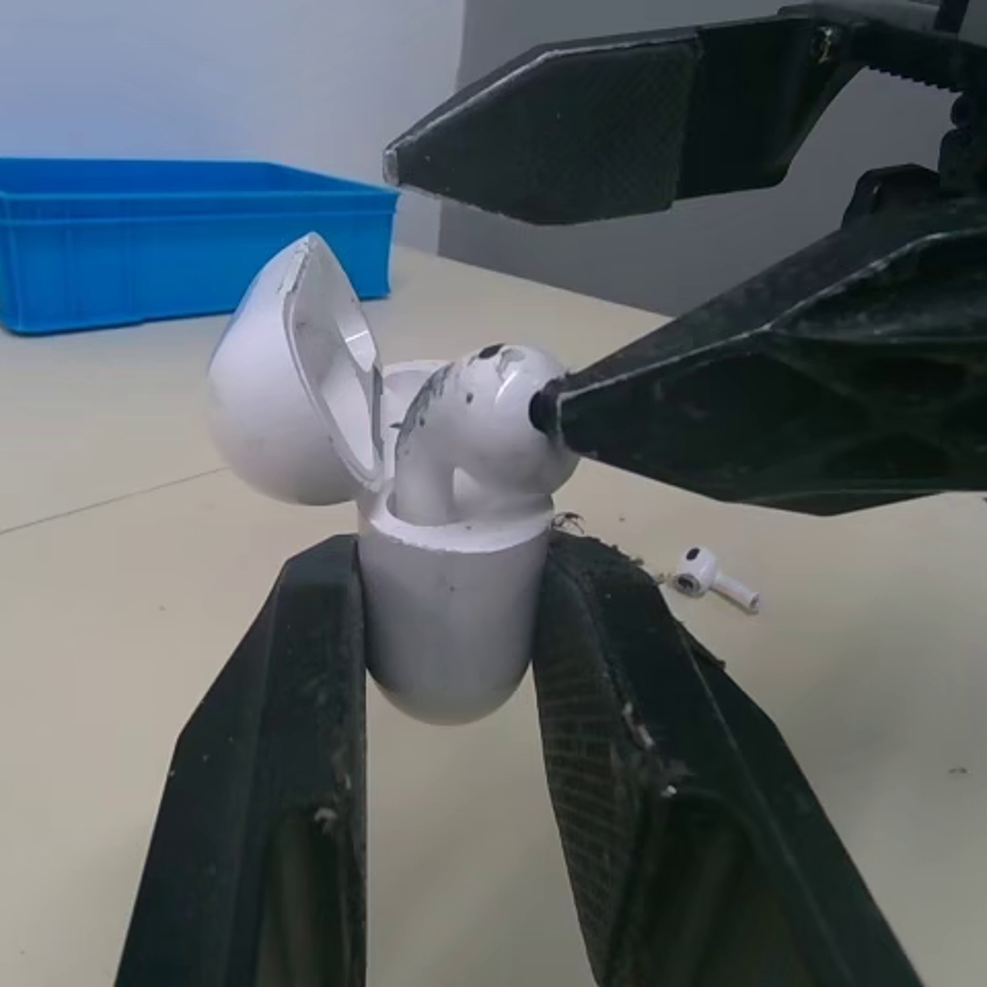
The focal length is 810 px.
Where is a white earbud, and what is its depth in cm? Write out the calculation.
Position in the image: (698, 576)
Edges: (680, 566), (758, 592)
Size in the image = √((758 − 680)² + (592 − 566)²) = 82 px
True size ≈ 2.7 cm
Depth = focal length × true size / size in the image = 810 × 2.7 / 82 = 26.7 cm
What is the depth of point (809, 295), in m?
0.064
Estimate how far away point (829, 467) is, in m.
0.073
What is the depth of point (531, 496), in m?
0.078
